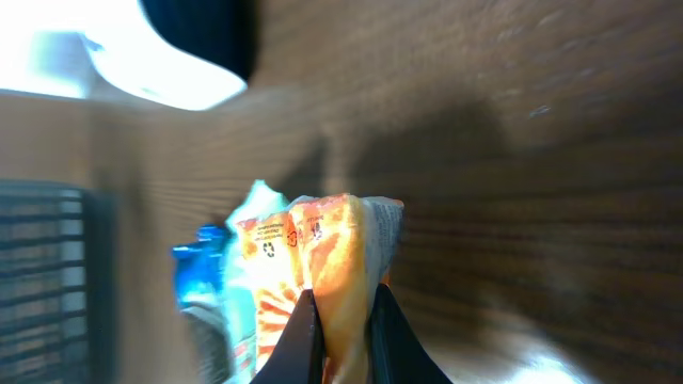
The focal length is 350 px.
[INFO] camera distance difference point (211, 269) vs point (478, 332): 86 mm
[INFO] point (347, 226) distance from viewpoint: 83 mm
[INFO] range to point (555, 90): 84 mm
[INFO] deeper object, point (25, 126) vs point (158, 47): point (25, 126)
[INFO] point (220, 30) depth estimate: 181 mm
